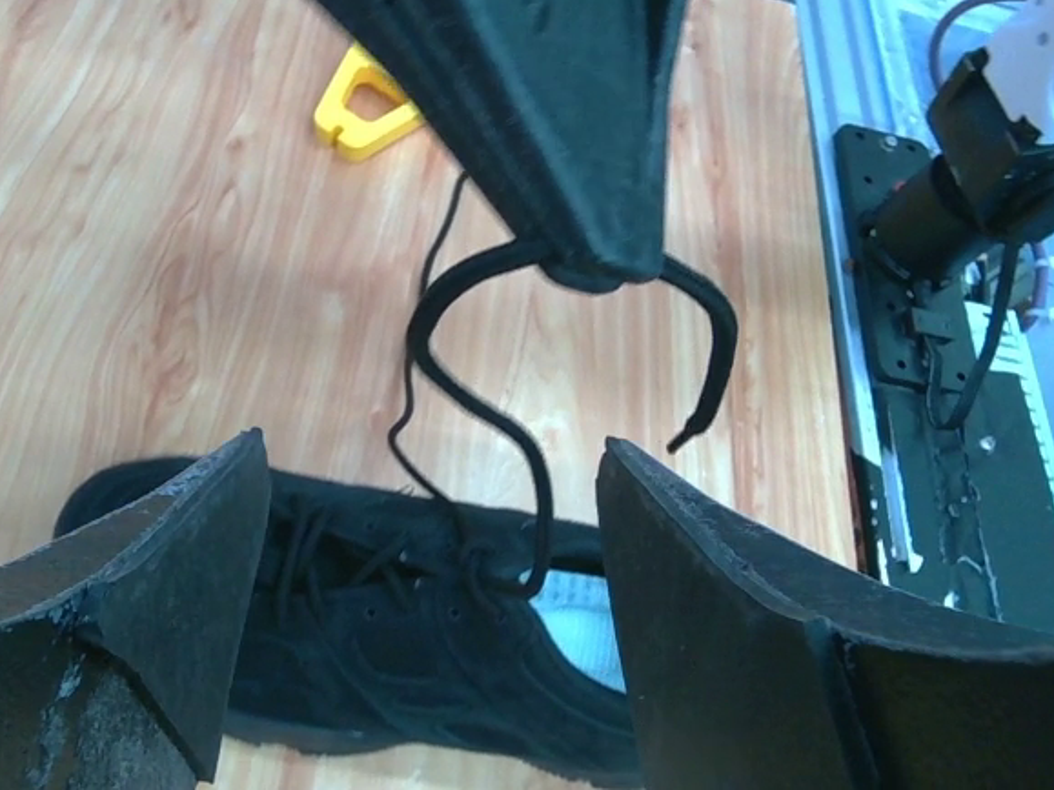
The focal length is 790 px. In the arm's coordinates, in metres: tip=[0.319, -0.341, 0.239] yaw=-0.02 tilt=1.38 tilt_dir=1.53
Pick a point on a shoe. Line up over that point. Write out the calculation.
Shoe: pixel (401, 652)
Going straight down, the gripper lands at: (376, 599)
Offset right in the picture ≈ 0.010 m
Offset up in the picture ≈ -0.017 m
Picture right, in the arm's axes = (cos(yaw), sin(yaw)) = (cos(-0.02), sin(-0.02)) = (1.000, -0.020)
Picture up, in the arm's axes = (-sin(yaw), cos(yaw)) = (0.020, 1.000)
Move = offset right × picture right + offset up × picture up = 0.010 × (1.000, -0.020) + (-0.017) × (0.020, 1.000) = (0.010, -0.017) m
New position = tip + move = (0.319, -0.341) + (0.010, -0.017) = (0.329, -0.358) m
Distance to move = √(0.010² + (-0.017)²) = 0.01972 m
Lined up already (within 0.02 m)? 0.01972 < 0.02, so yes
